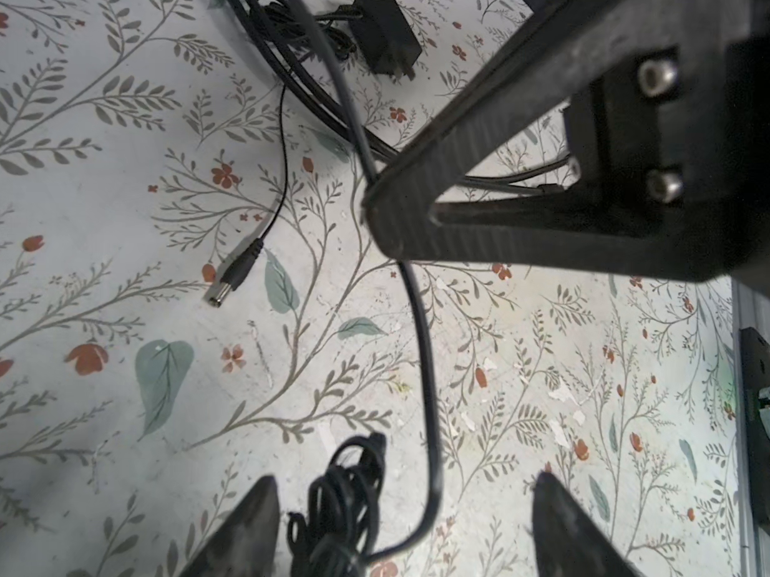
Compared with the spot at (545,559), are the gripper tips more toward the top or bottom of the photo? Top
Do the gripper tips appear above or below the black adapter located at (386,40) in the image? Below
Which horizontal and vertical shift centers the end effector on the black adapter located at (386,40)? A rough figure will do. Left: 0.01 m / up: 0.08 m
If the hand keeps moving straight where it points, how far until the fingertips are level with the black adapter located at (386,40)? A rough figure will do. About 0.26 m
